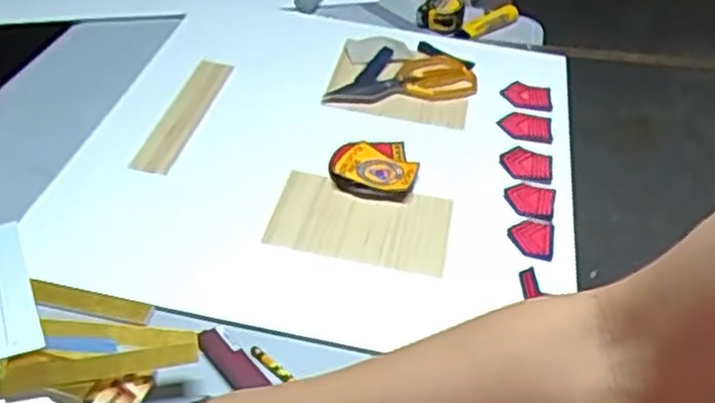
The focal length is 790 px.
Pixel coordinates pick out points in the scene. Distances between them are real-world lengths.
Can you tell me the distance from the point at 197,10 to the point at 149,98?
253 mm

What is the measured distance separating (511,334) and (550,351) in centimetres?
2.2

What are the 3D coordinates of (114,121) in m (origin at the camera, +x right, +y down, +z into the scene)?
(-0.301, -0.099, 0.982)

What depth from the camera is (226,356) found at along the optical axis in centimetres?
71.0

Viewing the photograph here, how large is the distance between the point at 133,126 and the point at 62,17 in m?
0.301

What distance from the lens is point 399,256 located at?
0.834m

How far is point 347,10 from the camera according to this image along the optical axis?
1303 mm

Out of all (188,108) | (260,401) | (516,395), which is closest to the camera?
(516,395)

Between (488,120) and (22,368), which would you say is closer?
(22,368)

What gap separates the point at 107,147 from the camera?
96.4 centimetres

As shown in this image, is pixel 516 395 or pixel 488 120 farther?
pixel 488 120

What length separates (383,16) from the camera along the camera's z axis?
1292 mm

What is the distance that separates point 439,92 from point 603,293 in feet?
2.555

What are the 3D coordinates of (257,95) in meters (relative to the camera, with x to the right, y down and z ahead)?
(-0.147, -0.155, 1.162)

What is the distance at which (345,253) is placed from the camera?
2.726 feet

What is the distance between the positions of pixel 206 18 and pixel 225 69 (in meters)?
0.150

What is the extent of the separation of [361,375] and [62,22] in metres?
0.982

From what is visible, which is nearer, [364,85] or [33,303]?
[33,303]

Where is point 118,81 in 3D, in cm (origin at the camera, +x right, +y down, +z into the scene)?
(-34.8, -17.5, 115.7)

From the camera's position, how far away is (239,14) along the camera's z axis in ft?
4.098

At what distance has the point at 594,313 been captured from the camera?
1.159 ft

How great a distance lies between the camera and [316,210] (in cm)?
87.5

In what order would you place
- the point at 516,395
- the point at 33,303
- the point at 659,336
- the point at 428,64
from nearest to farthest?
the point at 659,336 < the point at 516,395 < the point at 33,303 < the point at 428,64
